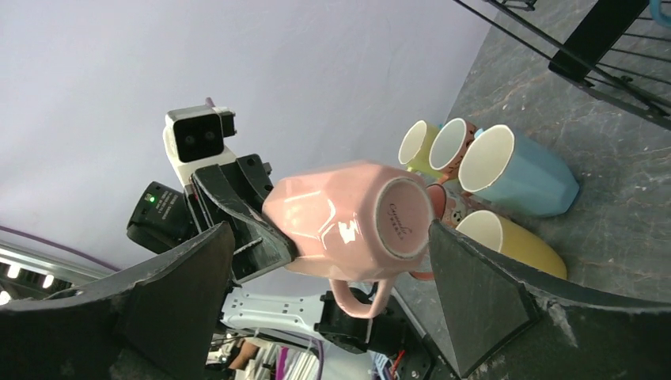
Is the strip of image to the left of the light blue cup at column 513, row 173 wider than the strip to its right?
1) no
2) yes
2) yes
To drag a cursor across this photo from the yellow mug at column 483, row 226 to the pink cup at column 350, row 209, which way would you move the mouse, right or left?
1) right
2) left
2) left
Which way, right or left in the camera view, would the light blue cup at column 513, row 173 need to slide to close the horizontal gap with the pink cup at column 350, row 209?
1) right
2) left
2) left
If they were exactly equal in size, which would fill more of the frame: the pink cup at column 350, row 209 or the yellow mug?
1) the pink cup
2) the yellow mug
1) the pink cup
